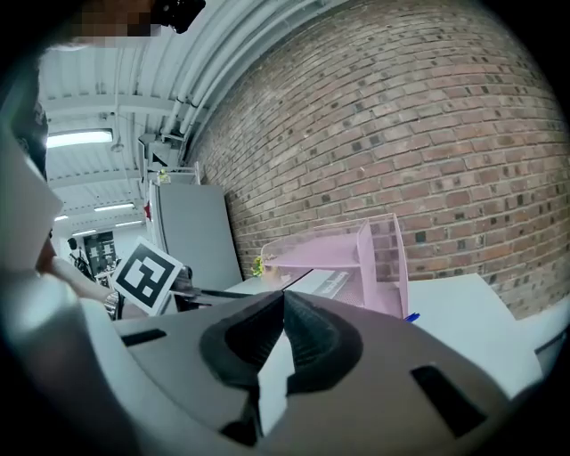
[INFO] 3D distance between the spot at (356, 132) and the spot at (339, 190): 0.261 m
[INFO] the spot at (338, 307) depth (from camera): 0.072 m
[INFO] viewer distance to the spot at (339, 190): 0.550 m
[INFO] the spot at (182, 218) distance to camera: 0.753 m
